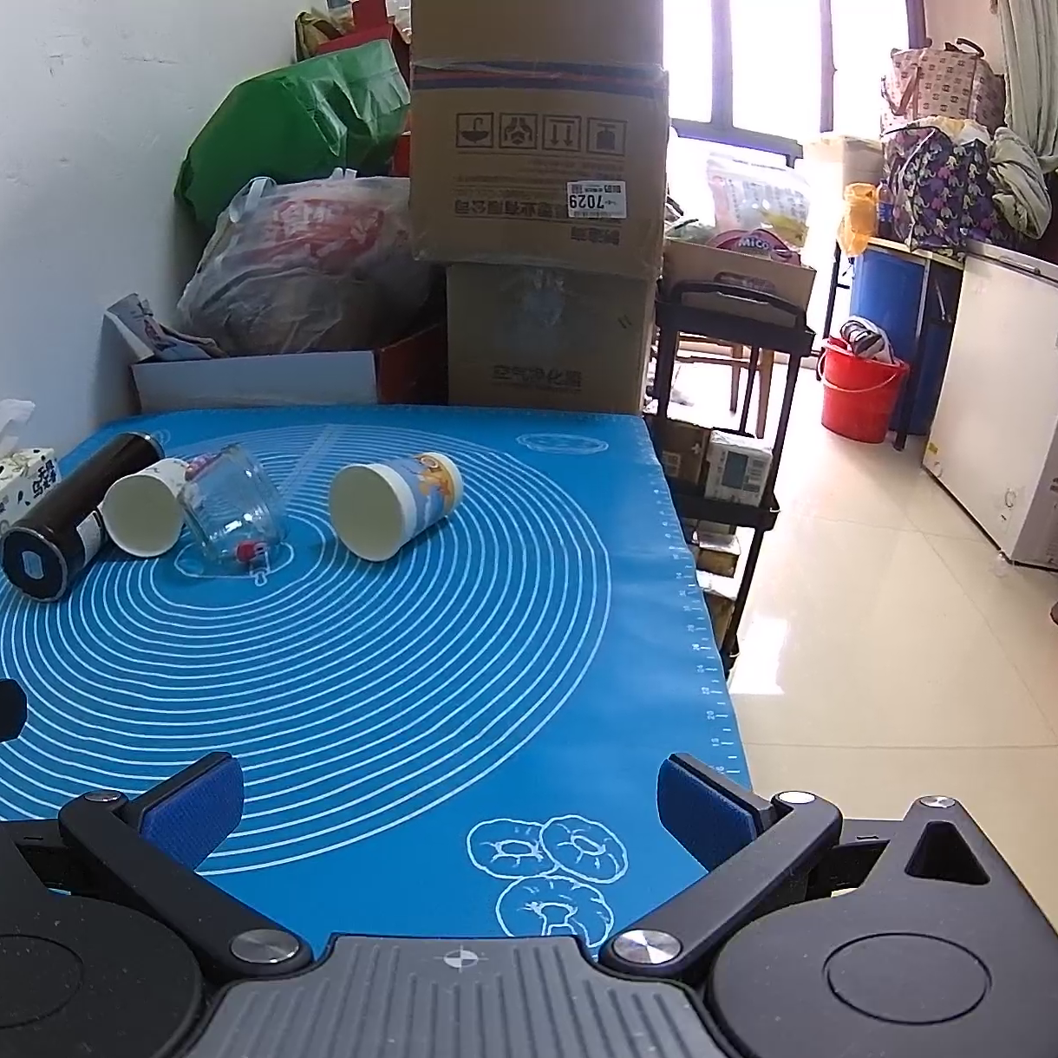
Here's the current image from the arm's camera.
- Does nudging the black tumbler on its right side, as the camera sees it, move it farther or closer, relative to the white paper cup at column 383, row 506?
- farther
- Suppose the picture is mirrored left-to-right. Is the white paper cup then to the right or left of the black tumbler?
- left
